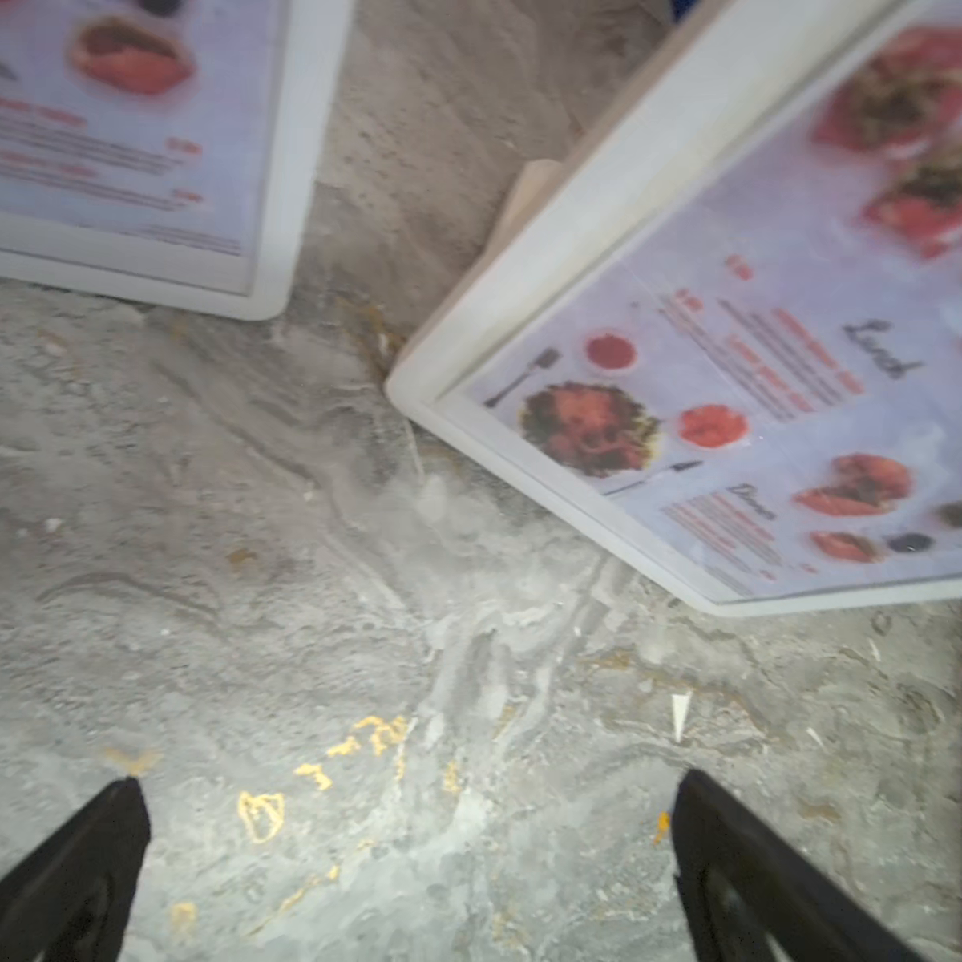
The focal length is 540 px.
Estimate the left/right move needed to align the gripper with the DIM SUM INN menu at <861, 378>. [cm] Approximately 9.7 cm right.
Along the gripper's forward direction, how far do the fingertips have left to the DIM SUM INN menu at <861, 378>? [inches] Roughly 2.0 in ahead of the tips.
